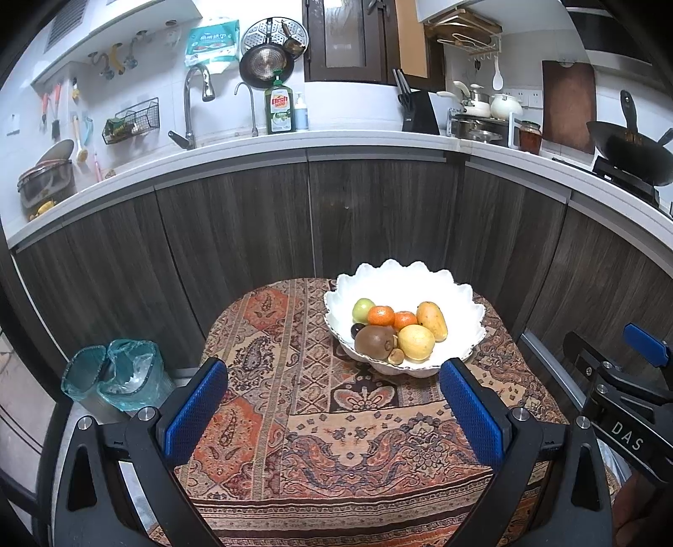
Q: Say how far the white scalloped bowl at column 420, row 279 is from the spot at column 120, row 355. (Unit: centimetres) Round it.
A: ~102 cm
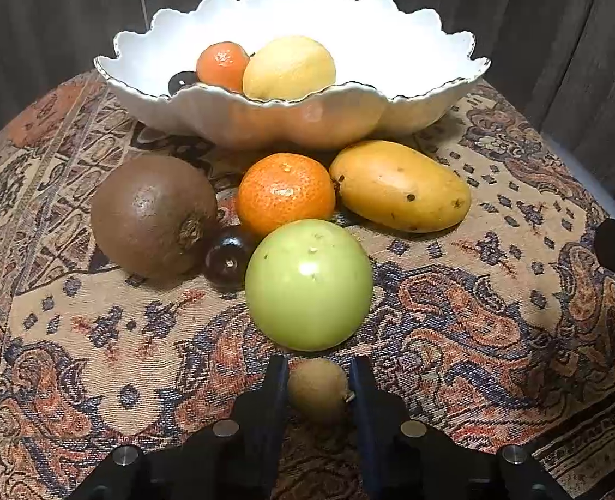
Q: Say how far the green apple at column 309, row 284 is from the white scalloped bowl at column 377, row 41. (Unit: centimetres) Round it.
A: ~29 cm
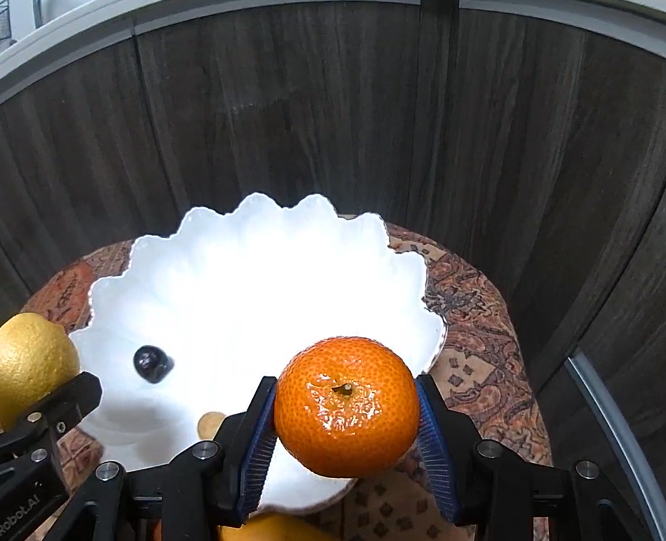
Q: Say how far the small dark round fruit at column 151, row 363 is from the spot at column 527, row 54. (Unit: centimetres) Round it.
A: ~47 cm
